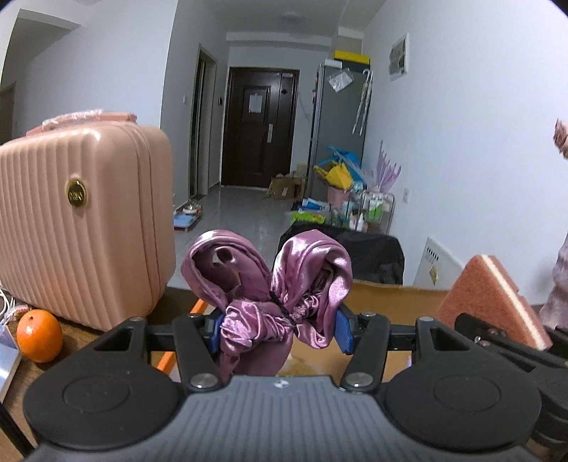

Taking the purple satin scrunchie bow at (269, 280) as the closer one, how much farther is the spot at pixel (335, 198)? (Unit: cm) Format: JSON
{"estimate_cm": 235.3}
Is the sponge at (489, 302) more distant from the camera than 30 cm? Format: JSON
{"estimate": false}
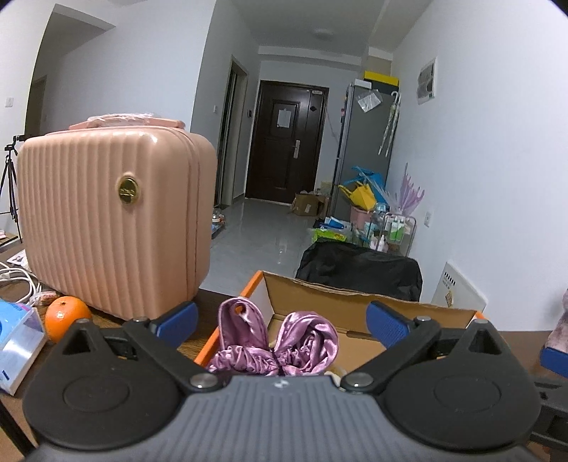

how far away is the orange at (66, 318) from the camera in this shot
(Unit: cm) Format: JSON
{"estimate_cm": 21.2}
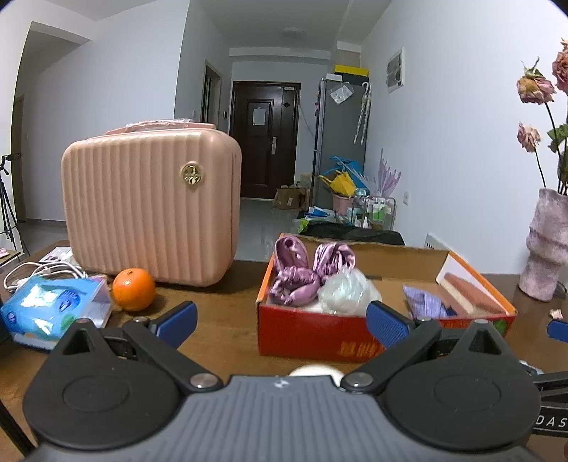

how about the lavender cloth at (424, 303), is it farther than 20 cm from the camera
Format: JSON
{"estimate": true}
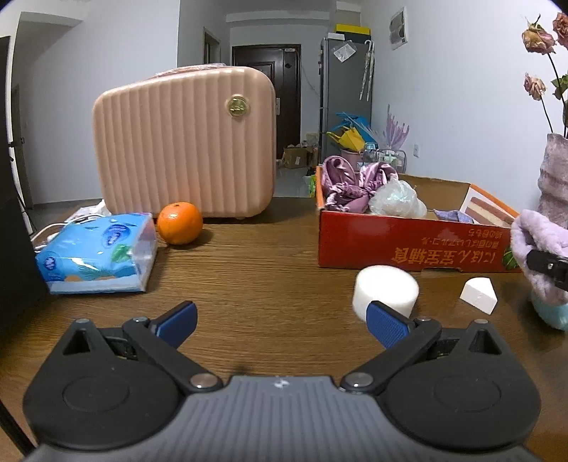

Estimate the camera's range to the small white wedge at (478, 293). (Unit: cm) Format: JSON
{"estimate_cm": 22.7}
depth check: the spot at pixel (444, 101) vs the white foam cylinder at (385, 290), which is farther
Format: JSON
{"estimate": "spot at pixel (444, 101)"}
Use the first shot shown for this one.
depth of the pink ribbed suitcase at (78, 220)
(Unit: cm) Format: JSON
{"estimate_cm": 19.6}
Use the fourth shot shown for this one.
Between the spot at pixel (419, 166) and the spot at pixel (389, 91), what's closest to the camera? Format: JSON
{"estimate": "spot at pixel (419, 166)"}
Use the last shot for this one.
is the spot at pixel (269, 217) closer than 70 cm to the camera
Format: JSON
{"estimate": true}
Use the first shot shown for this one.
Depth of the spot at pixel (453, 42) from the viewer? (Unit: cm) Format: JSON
{"estimate_cm": 87.1}
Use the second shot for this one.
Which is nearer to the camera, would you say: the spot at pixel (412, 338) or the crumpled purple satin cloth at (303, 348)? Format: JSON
{"estimate": "spot at pixel (412, 338)"}
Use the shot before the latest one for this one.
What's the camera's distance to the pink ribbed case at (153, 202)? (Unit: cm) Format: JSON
{"estimate_cm": 34.3}
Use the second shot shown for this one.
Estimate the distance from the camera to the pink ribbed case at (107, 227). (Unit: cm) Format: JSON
{"estimate_cm": 24.0}
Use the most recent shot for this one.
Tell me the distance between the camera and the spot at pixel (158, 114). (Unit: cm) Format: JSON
{"estimate_cm": 33.2}
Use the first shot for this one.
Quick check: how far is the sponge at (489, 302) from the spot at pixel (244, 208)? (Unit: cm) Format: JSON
{"estimate_cm": 341.8}
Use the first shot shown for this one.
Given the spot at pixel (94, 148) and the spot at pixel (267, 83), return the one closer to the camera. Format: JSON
{"estimate": "spot at pixel (94, 148)"}
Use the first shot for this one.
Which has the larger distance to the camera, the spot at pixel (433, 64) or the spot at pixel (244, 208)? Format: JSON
{"estimate": "spot at pixel (244, 208)"}
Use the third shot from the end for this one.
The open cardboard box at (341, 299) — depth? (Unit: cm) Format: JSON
{"estimate_cm": 34.5}
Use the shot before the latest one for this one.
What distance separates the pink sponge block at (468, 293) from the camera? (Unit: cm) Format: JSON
{"estimate_cm": 28.1}
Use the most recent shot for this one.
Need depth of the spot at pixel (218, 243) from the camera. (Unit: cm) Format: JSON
{"estimate_cm": 35.9}
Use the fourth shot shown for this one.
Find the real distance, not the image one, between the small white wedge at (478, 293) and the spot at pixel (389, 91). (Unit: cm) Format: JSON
{"estimate_cm": 243.5}
